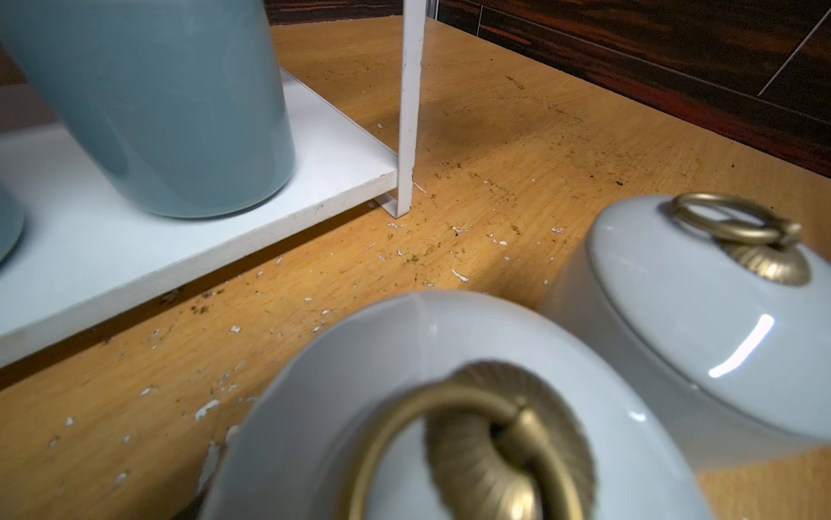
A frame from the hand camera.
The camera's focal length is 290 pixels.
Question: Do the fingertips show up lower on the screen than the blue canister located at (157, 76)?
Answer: Yes.

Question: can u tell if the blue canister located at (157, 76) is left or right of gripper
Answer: Left.

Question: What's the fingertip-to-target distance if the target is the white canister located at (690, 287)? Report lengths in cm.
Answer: ~8.2 cm.

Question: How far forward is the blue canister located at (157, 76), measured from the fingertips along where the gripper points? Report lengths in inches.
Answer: ~1.5 in.

